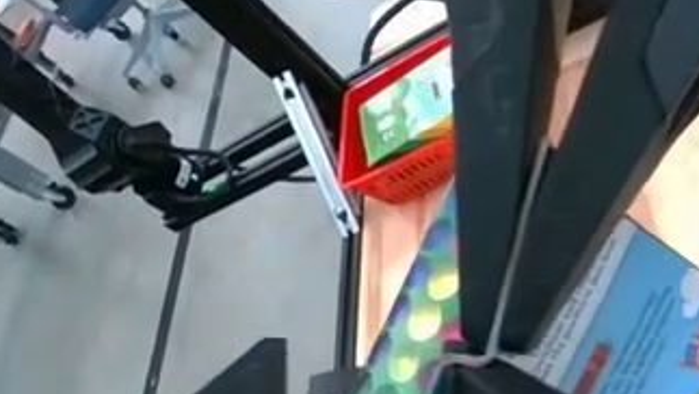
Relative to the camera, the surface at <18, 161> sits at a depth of 327 centimeters.
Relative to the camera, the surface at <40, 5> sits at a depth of 357 centimeters.
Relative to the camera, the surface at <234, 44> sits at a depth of 60 centimeters.
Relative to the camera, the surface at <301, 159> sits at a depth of 71 centimeters.
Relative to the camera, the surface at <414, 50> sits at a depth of 60 centimeters.
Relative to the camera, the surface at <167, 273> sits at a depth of 251 centimeters.
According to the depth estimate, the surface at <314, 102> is 65 centimeters from the camera.
